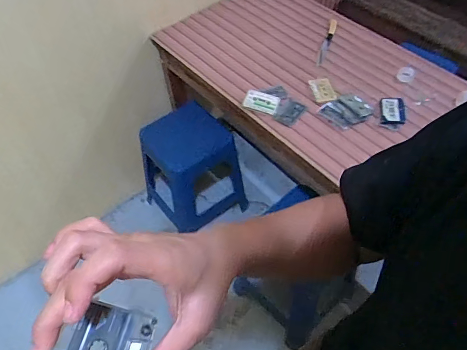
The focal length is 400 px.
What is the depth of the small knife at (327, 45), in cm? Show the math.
Edge pixels: (335, 19), (319, 66)
Actual size across the line of sight: about 16.6 cm
Apparent size = sqrt((335 - 319)^2 + (66 - 19)^2) = 50 px
Distance = focal length * actual size / apparent size = 400 * 16.6 / 50 = 132.8 cm
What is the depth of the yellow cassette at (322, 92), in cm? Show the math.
Edge pixels: (318, 78), (328, 102)
Actual size across the line of sight: about 7.7 cm
Apparent size = sqrt((328 - 318)^2 + (102 - 78)^2) = 26 px
Distance = focal length * actual size / apparent size = 400 * 7.7 / 26 = 118.5 cm
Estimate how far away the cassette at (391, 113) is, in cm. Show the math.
Edge pixels: (392, 97), (392, 126)
Actual size across the line of sight: about 8.1 cm
Apparent size = 126 - 97 = 29 px
Distance = focal length * actual size / apparent size = 400 * 8.1 / 29 = 111.7 cm
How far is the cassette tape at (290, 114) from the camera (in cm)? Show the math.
Edge pixels: (296, 101), (283, 125)
Actual size across the line of sight: about 7.9 cm
Apparent size = sqrt((296 - 283)^2 + (125 - 101)^2) = 27 px
Distance = focal length * actual size / apparent size = 400 * 7.9 / 27 = 117.0 cm
